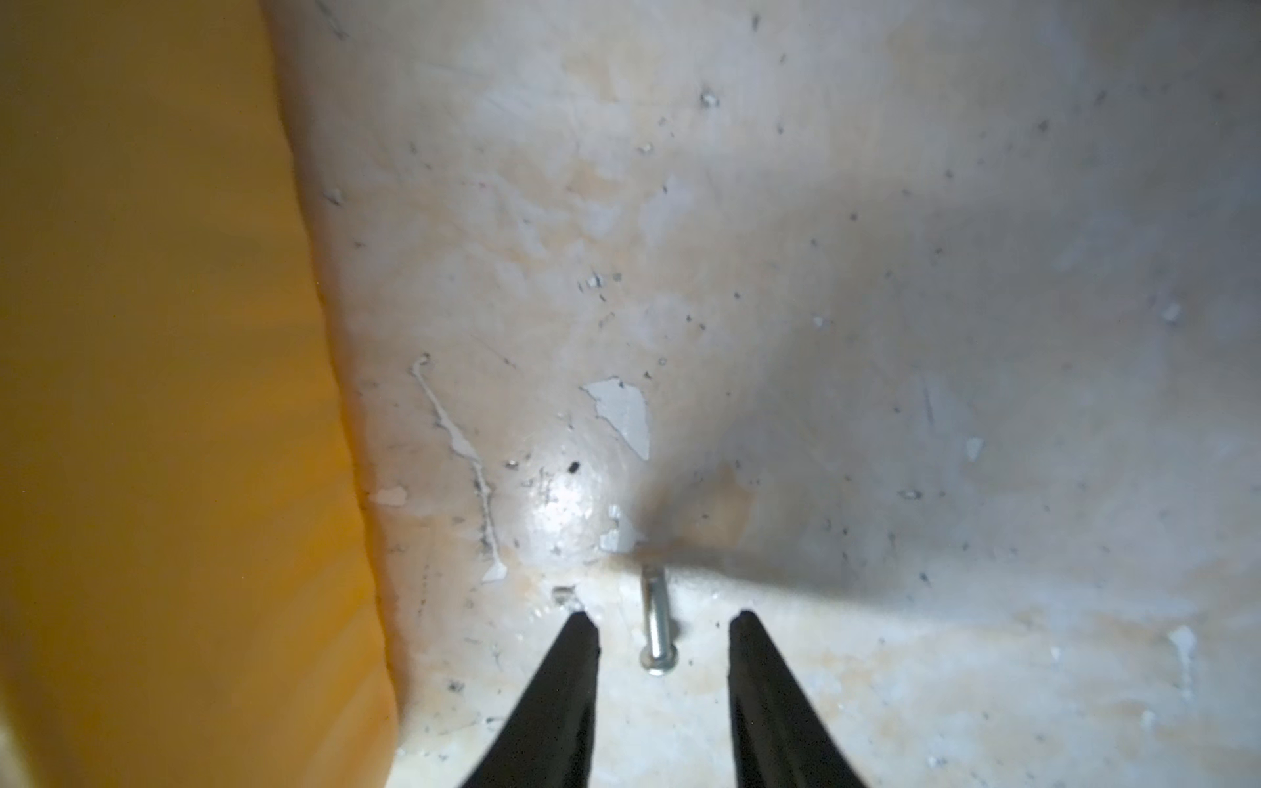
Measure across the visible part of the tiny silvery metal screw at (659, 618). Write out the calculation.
Actual span ≈ 2.8 cm
Endpoints: (659, 567), (659, 675)
Span in pixels = 675 - 567 = 108 px
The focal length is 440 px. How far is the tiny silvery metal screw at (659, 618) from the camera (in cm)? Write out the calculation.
Distance from the camera = focal length * actual span / span in pixels = 440 * 2.8 / 108 = 11.4 cm
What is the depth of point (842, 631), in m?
0.109
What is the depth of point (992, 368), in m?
0.093
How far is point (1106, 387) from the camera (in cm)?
9.2
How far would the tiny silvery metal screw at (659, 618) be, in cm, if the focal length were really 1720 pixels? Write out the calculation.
Distance from the camera = focal length * actual span / span in pixels = 1720 * 2.8 / 108 = 44.6 cm
